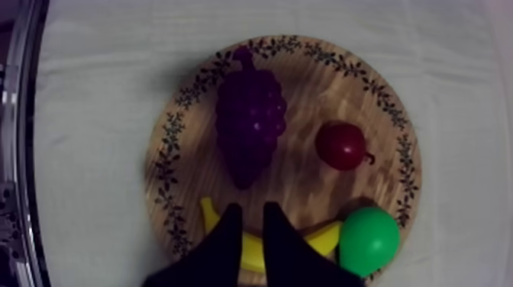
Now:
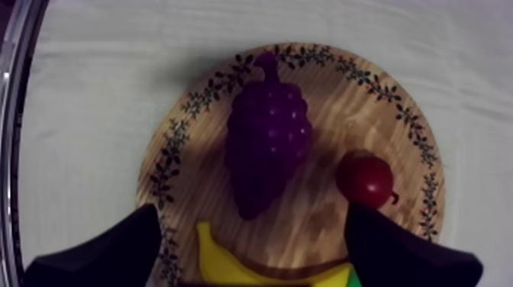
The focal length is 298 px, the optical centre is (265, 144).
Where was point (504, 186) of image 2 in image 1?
[479, 142]
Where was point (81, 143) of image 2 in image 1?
[90, 144]
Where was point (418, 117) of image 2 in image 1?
[384, 86]
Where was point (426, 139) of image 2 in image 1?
[394, 105]
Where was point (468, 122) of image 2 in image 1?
[434, 87]
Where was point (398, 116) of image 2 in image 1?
[366, 88]
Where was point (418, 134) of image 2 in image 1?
[386, 102]
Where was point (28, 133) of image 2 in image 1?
[41, 142]
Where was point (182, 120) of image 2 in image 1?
[177, 113]
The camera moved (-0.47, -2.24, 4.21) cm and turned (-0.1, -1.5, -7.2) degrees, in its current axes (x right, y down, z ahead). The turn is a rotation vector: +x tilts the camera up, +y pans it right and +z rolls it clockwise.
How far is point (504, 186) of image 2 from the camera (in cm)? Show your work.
Match in image 1: (479, 142)
Lens distortion: too large to triangulate
Depth by eye ≈ 32.3 cm
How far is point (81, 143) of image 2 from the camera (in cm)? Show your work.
Match in image 1: (90, 144)
Lens distortion: too large to triangulate
Depth by eye ≈ 24.2 cm
